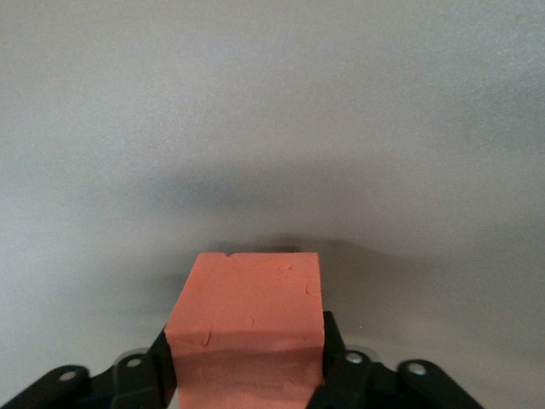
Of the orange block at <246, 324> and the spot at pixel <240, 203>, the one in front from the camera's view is the orange block at <246, 324>.
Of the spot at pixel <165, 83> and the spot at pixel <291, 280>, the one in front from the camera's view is the spot at pixel <291, 280>.
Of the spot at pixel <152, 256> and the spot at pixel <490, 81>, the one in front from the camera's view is the spot at pixel <490, 81>.
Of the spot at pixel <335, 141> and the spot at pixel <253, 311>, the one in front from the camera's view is the spot at pixel <253, 311>.
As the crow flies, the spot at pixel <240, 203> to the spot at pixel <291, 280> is 5.9 cm.
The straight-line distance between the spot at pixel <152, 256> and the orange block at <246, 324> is 9.9 cm.
